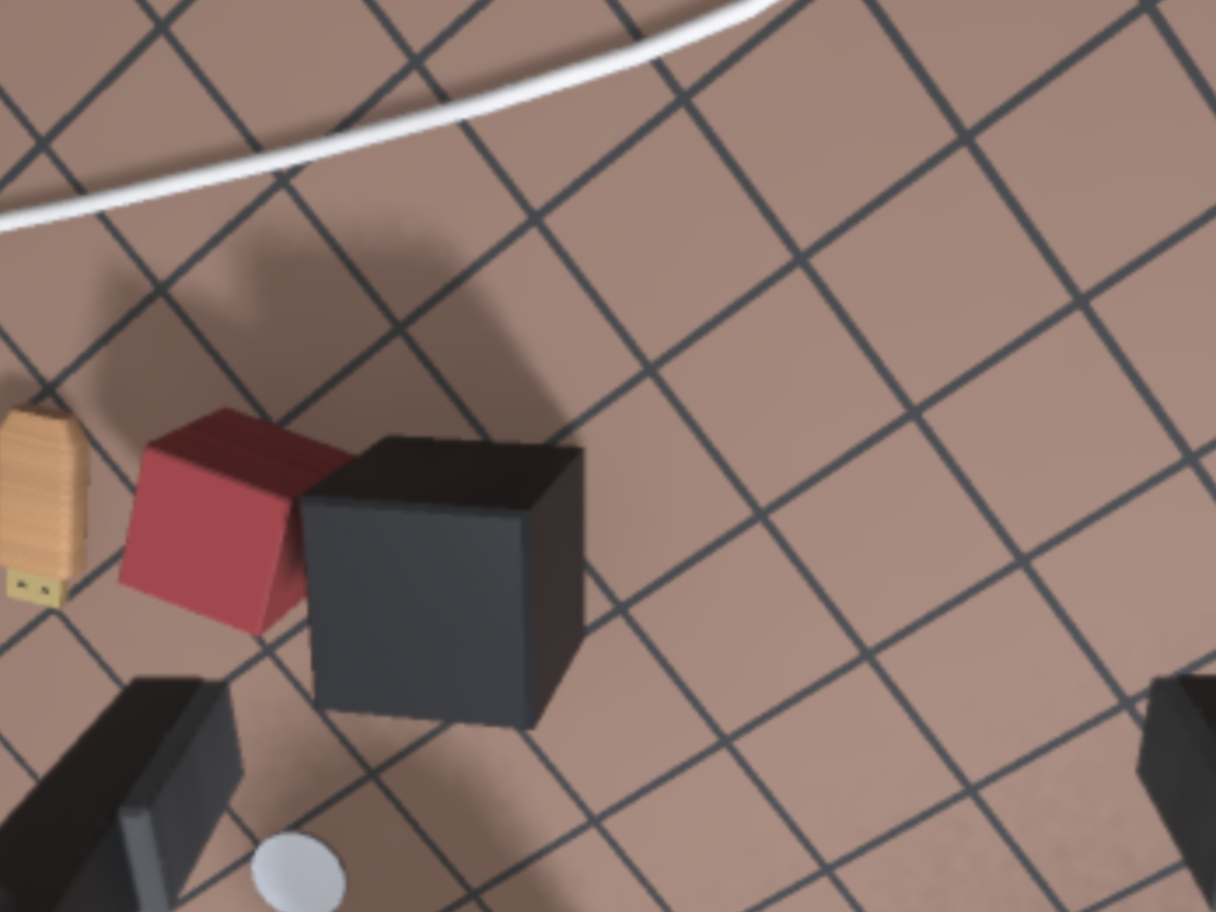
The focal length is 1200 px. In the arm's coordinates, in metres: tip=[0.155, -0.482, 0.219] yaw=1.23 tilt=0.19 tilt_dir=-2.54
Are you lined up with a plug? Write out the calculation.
Plug: pixel (40, 501)
Going straight down, the gripper lands at: (796, 382)
Gap right in the picture ≈ -0.175 m
Gap up in the picture ≈ -0.032 m
Picture right, in the arm's axes = (cos(yaw), sin(yaw)) = (cos(1.23), sin(1.23)) = (0.334, 0.942)
Picture up, in the arm's axes = (-sin(yaw), cos(yaw)) = (-0.942, 0.334)
Move = gap right × picture right + gap up × picture up = -0.175 × (0.334, 0.942) + (-0.032) × (-0.942, 0.334) = (-0.028, -0.176) m
Goal = tip + move = (0.155, -0.482) + (-0.028, -0.176) = (0.127, -0.658) m
Distance to move = √((-0.028)² + (-0.176)²) = 0.178 m
Lined up (within 0.02 m)? 0.178 ≥ 0.02, so no
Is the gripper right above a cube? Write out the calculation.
Cube: pixel (445, 578)
Going straight down, the gripper lands at: (796, 382)
Gap right in the picture ≈ -0.063 m
Gap up in the picture ≈ -0.030 m
Picture right, in the arm's axes = (cos(yaw), sin(yaw)) = (cos(1.23), sin(1.23)) = (0.334, 0.942)
Picture up, in the arm's axes = (-sin(yaw), cos(yaw)) = (-0.942, 0.334)
Move = gap right × picture right + gap up × picture up = -0.063 × (0.334, 0.942) + (-0.030) × (-0.942, 0.334) = (0.007, -0.069) m
Goal = tip + move = (0.155, -0.482) + (0.007, -0.069) = (0.162, -0.551) m
Distance to move = √(0.007² + (-0.069)²) = 0.069 m
Lined up (within 0.02 m)? 0.069 ≥ 0.02, so no
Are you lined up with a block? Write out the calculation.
Block: pixel (225, 518)
Going straight down, the gripper lands at: (796, 382)
Gap right in the picture ≈ -0.114 m
Gap up in the picture ≈ -0.025 m
Picture right, in the arm's axes = (cos(yaw), sin(yaw)) = (cos(1.23), sin(1.23)) = (0.334, 0.942)
Picture up, in the arm's axes = (-sin(yaw), cos(yaw)) = (-0.942, 0.334)
Move = gap right × picture right + gap up × picture up = -0.114 × (0.334, 0.942) + (-0.025) × (-0.942, 0.334) = (-0.015, -0.116) m
Goal = tip + move = (0.155, -0.482) + (-0.015, -0.116) = (0.140, -0.598) m
Distance to move = √((-0.015)² + (-0.116)²) = 0.117 m
Lined up (within 0.02 m)? 0.117 ≥ 0.02, so no
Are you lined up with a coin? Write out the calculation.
Coin: pixel (298, 875)
Going straight down, the gripper lands at: (796, 382)
Gap right in the picture ≈ -0.124 m
Gap up in the picture ≈ -0.133 m
Picture right, in the arm's axes = (cos(yaw), sin(yaw)) = (cos(1.23), sin(1.23)) = (0.334, 0.942)
Picture up, in the arm's axes = (-sin(yaw), cos(yaw)) = (-0.942, 0.334)
Move = gap right × picture right + gap up × picture up = -0.124 × (0.334, 0.942) + (-0.133) × (-0.942, 0.334) = (0.084, -0.161) m
Goal = tip + move = (0.155, -0.482) + (0.084, -0.161) = (0.239, -0.643) m
Distance to move = √(0.084² + (-0.161)²) = 0.182 m
Lined up (within 0.02 m)? 0.182 ≥ 0.02, so no
